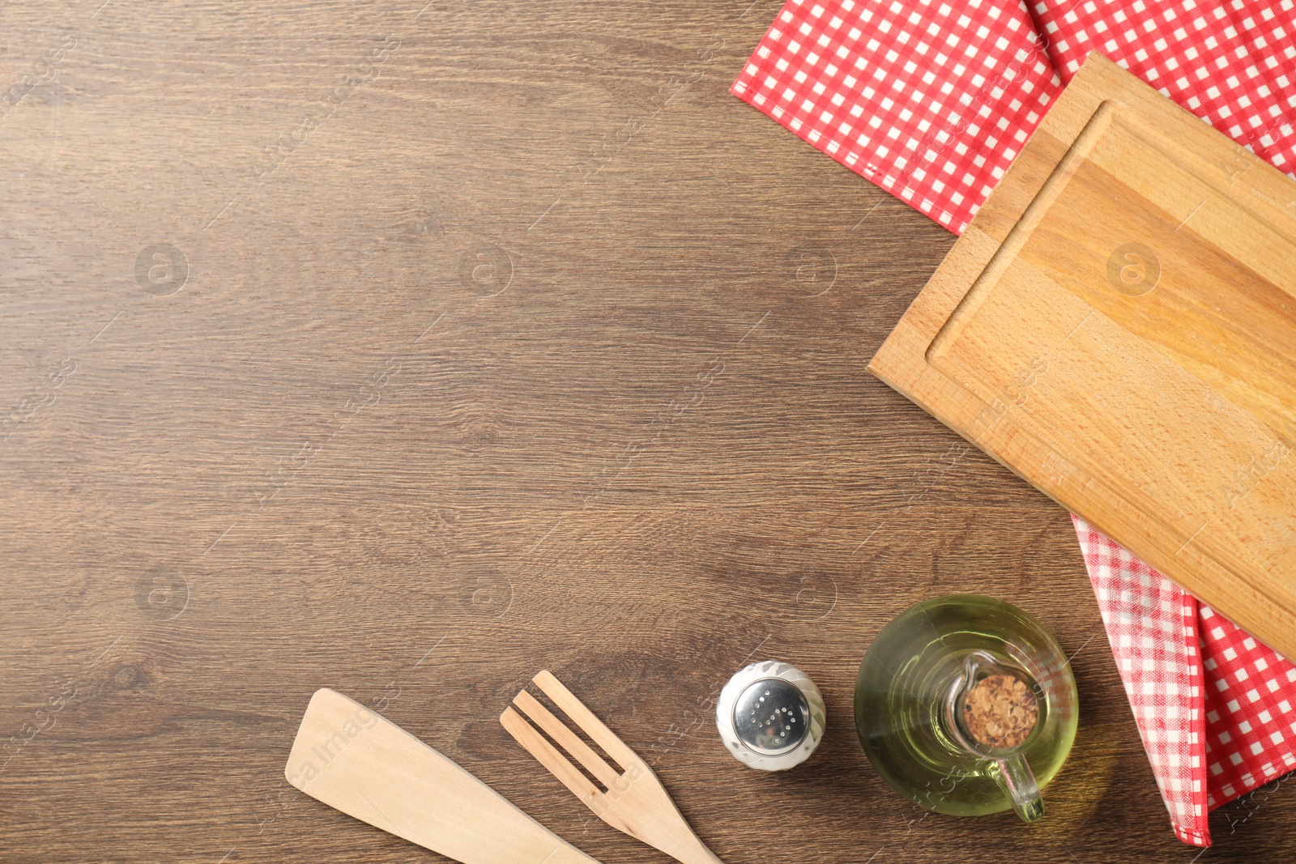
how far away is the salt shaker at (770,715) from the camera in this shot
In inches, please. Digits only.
20.2
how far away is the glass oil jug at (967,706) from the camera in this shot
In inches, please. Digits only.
18.8
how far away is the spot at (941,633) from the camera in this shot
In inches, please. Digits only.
20.2
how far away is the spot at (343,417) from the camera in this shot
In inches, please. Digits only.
22.9
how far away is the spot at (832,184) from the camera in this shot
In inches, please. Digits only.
22.5
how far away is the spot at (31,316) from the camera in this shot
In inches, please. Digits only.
23.4
